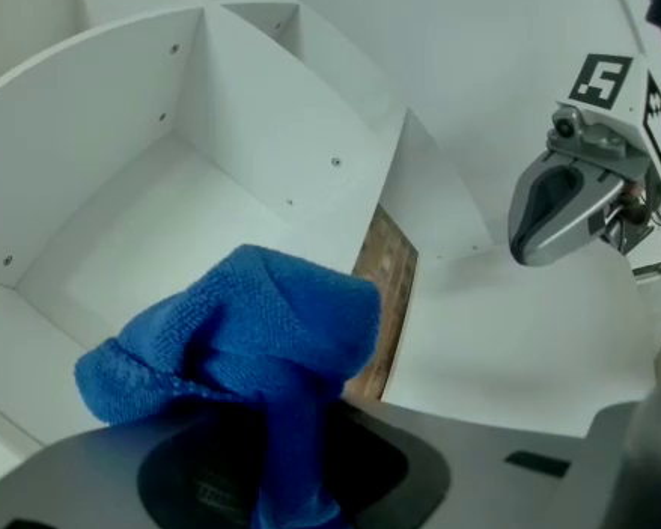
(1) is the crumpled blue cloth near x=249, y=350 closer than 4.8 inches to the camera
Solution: yep
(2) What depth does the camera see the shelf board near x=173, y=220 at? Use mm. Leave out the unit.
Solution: 317
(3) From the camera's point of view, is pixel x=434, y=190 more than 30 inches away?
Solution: nope
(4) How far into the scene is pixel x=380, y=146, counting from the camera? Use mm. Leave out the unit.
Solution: 296
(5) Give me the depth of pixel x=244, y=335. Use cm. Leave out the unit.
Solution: 6.7
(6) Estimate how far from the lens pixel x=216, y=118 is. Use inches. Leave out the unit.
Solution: 12.0
